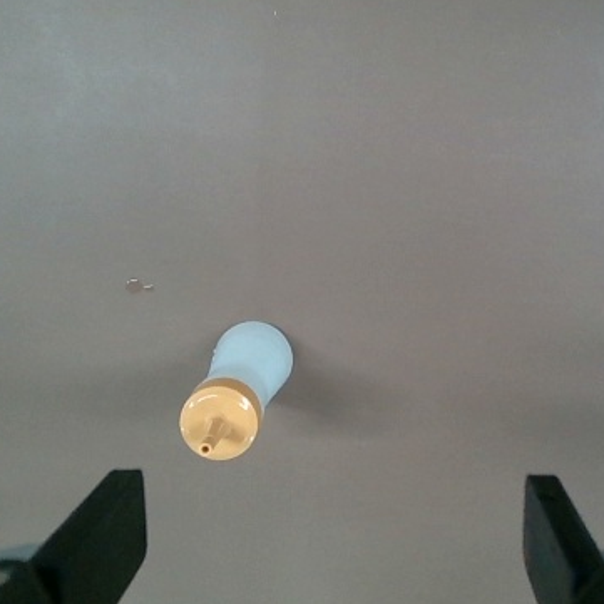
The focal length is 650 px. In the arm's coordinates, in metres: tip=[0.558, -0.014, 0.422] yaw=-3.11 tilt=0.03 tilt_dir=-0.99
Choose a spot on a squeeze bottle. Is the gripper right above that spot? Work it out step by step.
Squeeze bottle: at (236, 390)
Where the gripper would land: (373, 275)
Offset right in the image: about -0.090 m
Offset up in the image: about -0.057 m
Image right, in the arm's axes = (cos(yaw), sin(yaw)) = (cos(-3.11), sin(-3.11)) = (-1.000, -0.032)
Image up, in the arm's axes = (-sin(yaw), cos(yaw)) = (0.032, -1.000)
Move = offset right * image right + offset up * image up = -0.090 * (-1.000, -0.032) + (-0.057) * (0.032, -1.000) = (0.088, 0.060) m
Goal = tip + move = (0.558, -0.014) + (0.088, 0.060) = (0.646, 0.046) m
Length of the move = sqrt(0.088^2 + 0.060^2) = 0.107 m
Lined up (within 0.02 m)? 0.107 >= 0.02, so no
